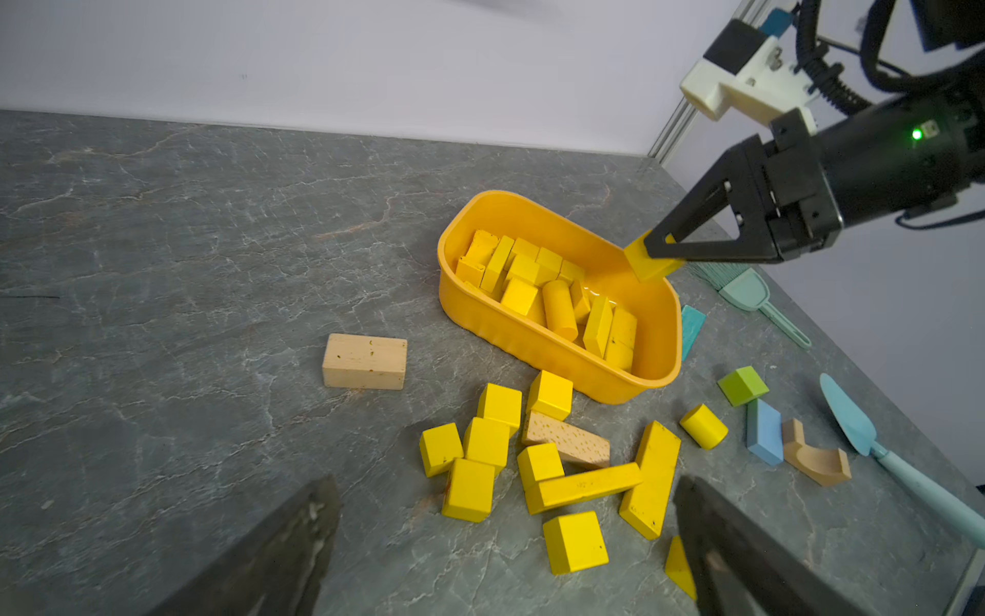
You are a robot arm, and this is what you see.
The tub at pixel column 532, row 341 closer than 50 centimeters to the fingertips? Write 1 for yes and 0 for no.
1
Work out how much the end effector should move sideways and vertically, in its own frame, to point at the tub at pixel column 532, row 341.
3.2 centimeters to the right, 7.6 centimeters down
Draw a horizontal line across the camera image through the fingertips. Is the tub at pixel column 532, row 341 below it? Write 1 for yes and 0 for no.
0
